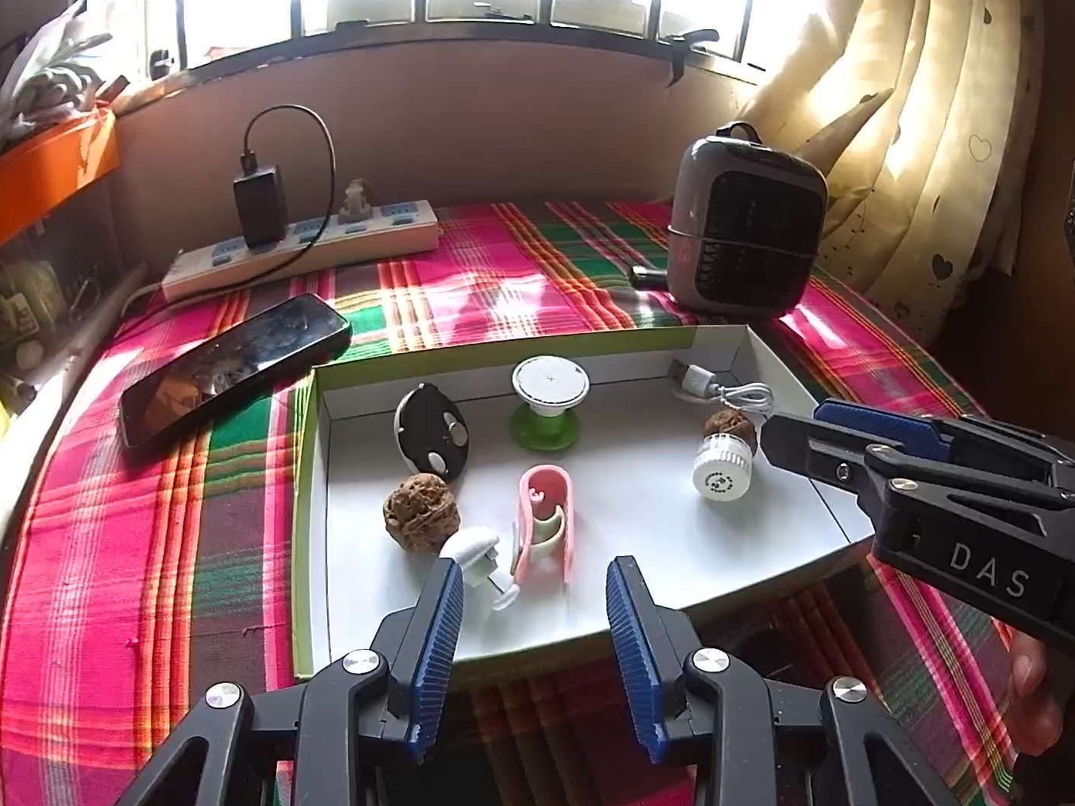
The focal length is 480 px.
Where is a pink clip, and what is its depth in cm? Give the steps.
Pixel: (542, 515)
Endpoints: (517, 522), (573, 526)
Span in pixels = sqrt((573 - 517)^2 + (526 - 522)^2) = 56 px
Real span: about 2.2 cm
Depth = focal length * real span / span in pixels = 480 * 2.2 / 56 = 18.9 cm
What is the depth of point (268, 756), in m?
0.062
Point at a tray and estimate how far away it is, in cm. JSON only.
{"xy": [709, 560], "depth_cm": 18.9}
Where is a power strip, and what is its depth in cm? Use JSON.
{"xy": [406, 227], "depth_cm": 35.8}
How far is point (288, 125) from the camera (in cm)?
37.9
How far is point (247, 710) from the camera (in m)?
0.062
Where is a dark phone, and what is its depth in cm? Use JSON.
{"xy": [205, 383], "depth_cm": 23.2}
